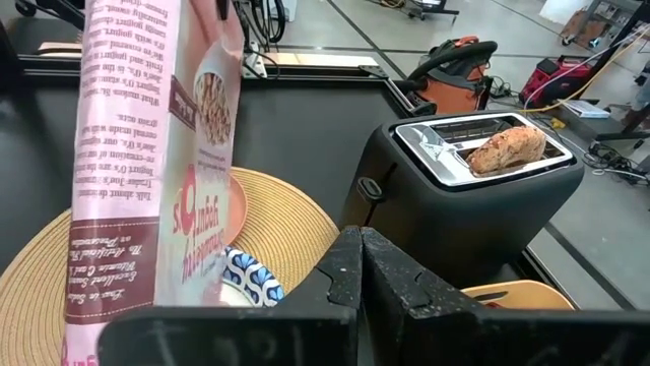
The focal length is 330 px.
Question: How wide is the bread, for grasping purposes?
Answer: Around 36 mm across.

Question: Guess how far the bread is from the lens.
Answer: About 330 mm.

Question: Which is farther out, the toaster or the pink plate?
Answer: The pink plate is farther.

